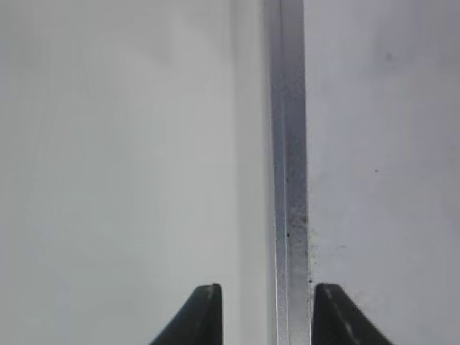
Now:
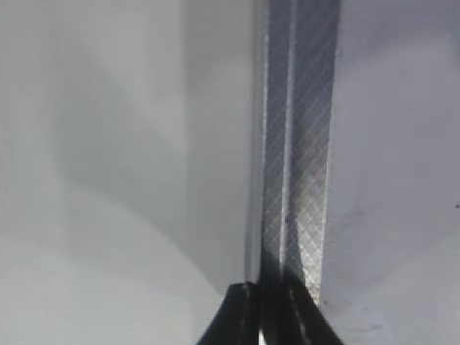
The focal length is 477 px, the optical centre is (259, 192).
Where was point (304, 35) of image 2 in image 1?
[285, 80]
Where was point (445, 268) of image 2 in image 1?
[377, 205]
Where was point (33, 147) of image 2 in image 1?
[156, 140]
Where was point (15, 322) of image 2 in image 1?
[138, 239]
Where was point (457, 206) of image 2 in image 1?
[377, 167]
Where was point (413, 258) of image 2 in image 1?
[357, 198]
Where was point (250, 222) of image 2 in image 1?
[264, 177]
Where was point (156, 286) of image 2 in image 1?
[214, 219]
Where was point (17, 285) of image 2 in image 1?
[141, 217]
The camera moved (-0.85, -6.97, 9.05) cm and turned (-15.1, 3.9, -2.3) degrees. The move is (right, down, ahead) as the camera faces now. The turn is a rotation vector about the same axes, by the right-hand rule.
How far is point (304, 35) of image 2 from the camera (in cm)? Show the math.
Match in image 1: (285, 80)
Lens distortion: small
With the camera's turn undone = (285, 80) rotated by (15.1, -3.9, 2.3) degrees = (261, -64)
Disparity in y = -64 - 35 = -99 px
Pixels from centre = -64 - 192 = -256 px
Depth = (focal length * move down - pixels from centre * move ahead) / disparity = (477 * (-6.97) - (-256) * 9.05) / (-99) = (-3324.69 - (-2316.8)) / (-99) = -1007.89 / (-99) = 10.2 cm
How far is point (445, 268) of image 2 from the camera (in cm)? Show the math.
Match in image 1: (377, 205)
Lens distortion: small
With the camera's turn undone = (377, 205) rotated by (15.1, -3.9, 2.3) degrees = (347, 82)
Disparity in y = 82 - 268 = -186 px
Pixels from centre = 82 - 192 = -110 px
Depth = (focal length * move down - pixels from centre * move ahead) / disparity = (477 * (-6.97) - (-110) * 9.05) / (-186) = (-3324.69 - (-995.5)) / (-186) = -2329.19 / (-186) = 12.5 cm
